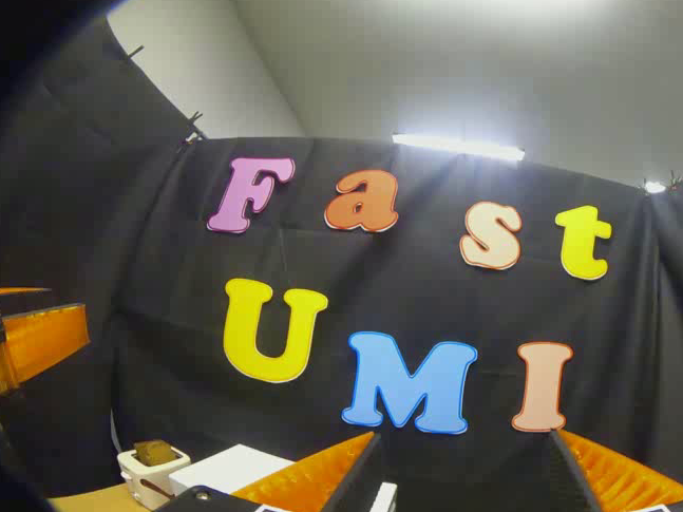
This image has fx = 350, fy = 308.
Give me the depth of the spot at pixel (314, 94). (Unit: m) The camera is 2.510 meters from the spot at pixel (314, 94).
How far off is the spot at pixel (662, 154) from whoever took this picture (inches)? Roughly 65.7 inches.
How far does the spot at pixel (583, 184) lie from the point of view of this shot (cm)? It's 93.4 centimeters away.
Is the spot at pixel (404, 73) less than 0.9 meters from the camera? No.
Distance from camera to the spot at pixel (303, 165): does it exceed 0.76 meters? Yes.
